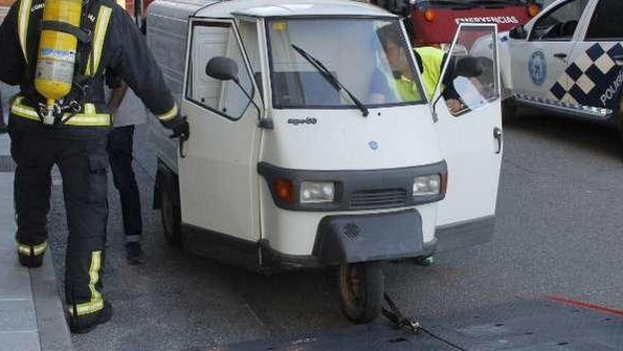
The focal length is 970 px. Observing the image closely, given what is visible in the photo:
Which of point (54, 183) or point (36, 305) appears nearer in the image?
point (36, 305)

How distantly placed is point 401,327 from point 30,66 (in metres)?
2.30

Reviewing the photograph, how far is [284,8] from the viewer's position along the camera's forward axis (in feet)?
17.9

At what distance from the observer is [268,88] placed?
5.18 m

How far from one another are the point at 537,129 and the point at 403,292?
19.9 ft

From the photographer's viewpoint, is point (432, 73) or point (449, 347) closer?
point (449, 347)

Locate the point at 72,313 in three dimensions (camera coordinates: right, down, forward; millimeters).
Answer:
(-1234, 714, 5032)

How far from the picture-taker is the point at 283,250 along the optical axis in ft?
16.2

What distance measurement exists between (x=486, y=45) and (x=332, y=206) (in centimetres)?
210

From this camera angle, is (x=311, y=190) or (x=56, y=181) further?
(x=56, y=181)

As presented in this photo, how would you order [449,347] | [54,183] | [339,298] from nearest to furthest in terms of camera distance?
[449,347]
[339,298]
[54,183]

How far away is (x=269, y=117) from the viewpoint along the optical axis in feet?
16.6

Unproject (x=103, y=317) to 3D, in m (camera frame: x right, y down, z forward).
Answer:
(-1.12, 0.76, 5.21)

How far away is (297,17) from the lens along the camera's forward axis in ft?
17.6

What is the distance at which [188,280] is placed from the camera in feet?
19.8

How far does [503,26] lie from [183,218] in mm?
8093

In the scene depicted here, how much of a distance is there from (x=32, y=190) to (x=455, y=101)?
2.45 metres

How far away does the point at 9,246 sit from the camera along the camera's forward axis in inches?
240

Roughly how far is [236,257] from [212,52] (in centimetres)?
126

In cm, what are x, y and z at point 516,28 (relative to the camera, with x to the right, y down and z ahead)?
(236, -169, 1110)

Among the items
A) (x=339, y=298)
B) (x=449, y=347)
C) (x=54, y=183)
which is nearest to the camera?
(x=449, y=347)

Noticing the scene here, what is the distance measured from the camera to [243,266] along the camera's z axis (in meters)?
5.27

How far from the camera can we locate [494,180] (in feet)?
18.8
